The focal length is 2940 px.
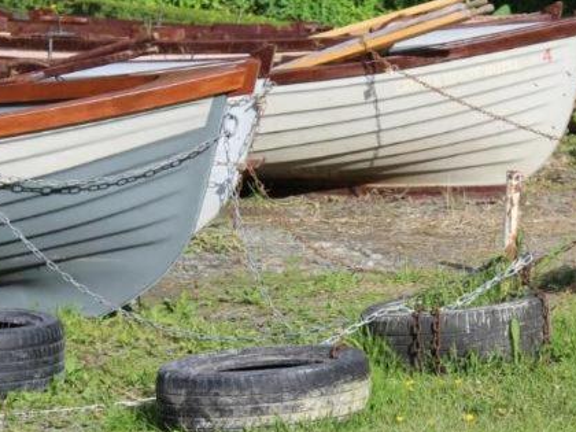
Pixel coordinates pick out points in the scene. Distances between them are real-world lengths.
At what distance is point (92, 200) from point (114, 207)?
0.60 ft

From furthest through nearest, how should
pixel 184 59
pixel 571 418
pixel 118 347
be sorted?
pixel 184 59 > pixel 118 347 > pixel 571 418

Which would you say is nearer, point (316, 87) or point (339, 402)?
point (339, 402)

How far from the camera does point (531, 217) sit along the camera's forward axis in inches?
802

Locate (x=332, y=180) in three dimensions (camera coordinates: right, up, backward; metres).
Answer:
(0.34, 0.27, -22.41)

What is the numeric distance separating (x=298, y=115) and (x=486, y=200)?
192cm

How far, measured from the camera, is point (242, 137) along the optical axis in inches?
690

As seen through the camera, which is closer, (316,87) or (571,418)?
(571,418)

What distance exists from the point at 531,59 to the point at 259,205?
2.54 metres

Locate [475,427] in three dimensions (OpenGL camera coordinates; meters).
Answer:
(0.68, -0.77, -10.71)

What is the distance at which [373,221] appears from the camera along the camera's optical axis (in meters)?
20.7

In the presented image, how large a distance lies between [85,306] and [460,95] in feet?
24.9

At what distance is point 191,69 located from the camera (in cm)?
1512

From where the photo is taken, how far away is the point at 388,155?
72.4ft

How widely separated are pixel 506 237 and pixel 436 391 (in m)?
4.11

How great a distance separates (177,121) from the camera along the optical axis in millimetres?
14502

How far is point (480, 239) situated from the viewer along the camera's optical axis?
19.1 metres

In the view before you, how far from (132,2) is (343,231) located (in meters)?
21.9

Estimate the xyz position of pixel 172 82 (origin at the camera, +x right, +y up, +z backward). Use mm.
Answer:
(-560, 643, -14227)

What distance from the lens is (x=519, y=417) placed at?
11.0 metres

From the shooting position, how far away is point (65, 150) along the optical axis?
14115mm

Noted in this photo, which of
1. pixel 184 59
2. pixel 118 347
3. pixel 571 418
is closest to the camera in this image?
pixel 571 418
